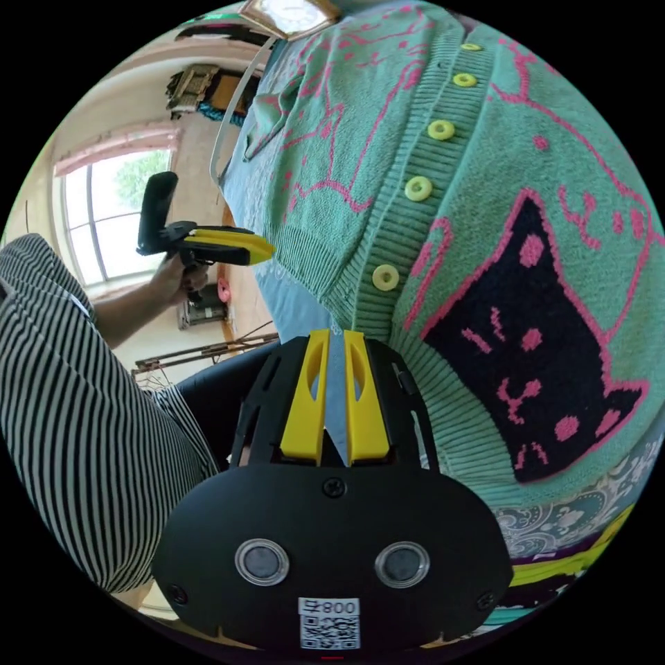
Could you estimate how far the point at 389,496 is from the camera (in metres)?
0.043

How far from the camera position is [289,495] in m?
0.042

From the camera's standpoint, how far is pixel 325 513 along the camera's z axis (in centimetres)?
3.9

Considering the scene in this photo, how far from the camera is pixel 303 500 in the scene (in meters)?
0.042

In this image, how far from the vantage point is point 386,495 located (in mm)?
43

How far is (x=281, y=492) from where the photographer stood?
0.140 ft

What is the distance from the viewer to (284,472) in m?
0.047
